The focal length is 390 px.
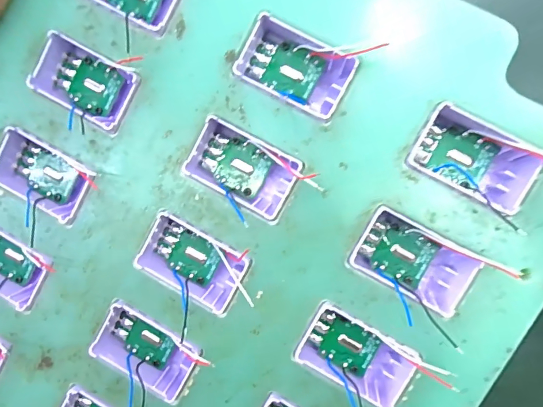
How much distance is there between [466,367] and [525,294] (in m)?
0.026

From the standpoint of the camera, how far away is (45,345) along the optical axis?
120 mm

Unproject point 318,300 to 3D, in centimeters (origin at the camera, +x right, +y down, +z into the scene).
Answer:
(1.4, 2.8, 11.5)

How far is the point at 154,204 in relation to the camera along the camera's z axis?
11.6cm

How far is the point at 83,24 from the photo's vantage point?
11.5cm

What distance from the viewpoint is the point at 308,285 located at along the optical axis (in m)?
0.115

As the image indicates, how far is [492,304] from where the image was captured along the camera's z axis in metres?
0.110

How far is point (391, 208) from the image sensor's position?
11.1 centimetres

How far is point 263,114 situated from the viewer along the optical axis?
0.369ft

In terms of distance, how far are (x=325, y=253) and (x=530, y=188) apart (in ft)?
0.186

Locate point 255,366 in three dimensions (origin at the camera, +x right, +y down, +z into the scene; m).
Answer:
(-0.005, 0.049, 0.117)

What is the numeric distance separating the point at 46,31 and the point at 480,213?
136 mm

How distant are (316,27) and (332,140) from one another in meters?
0.032

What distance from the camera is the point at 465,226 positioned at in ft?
0.361

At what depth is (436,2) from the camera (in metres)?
0.107

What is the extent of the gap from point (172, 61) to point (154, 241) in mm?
56

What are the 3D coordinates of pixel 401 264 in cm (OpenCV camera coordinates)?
(3.9, 1.8, 11.9)

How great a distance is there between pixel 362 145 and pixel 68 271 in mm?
97
